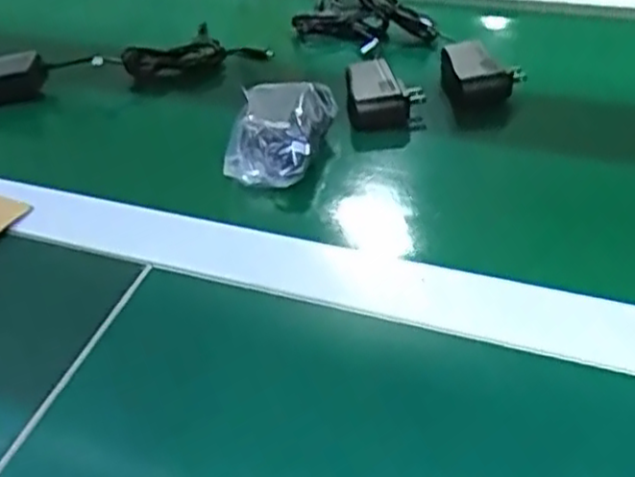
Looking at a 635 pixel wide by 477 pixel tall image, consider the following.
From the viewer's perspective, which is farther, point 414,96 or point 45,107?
point 45,107

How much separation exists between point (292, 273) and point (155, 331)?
0.329ft

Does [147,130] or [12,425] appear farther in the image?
[147,130]

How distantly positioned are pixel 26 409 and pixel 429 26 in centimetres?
48.3

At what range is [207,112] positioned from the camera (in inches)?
28.54

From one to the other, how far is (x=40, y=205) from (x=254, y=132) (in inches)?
6.59

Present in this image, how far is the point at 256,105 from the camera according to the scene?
0.58m

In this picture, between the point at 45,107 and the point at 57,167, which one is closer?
the point at 45,107

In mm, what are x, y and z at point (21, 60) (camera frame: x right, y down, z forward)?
(-264, -159, 639)

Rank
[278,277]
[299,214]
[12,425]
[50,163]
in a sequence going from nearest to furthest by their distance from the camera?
[12,425] → [278,277] → [299,214] → [50,163]

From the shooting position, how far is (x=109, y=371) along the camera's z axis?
42.6 cm

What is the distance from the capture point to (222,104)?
28.28 inches

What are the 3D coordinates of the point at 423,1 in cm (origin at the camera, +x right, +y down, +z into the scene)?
(9.8, -21.9, 67.7)

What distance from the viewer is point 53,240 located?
0.50m

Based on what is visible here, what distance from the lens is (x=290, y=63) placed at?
0.71m

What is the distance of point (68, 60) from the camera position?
25.79 inches

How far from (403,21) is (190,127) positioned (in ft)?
0.78

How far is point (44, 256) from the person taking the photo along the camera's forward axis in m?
0.50

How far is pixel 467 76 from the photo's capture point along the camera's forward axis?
0.60 m

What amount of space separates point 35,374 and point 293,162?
0.729 ft

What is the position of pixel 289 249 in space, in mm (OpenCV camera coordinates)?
(-19, 7, 488)

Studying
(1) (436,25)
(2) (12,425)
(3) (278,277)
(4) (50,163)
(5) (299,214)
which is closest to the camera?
(2) (12,425)

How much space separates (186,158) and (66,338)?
15.75 inches
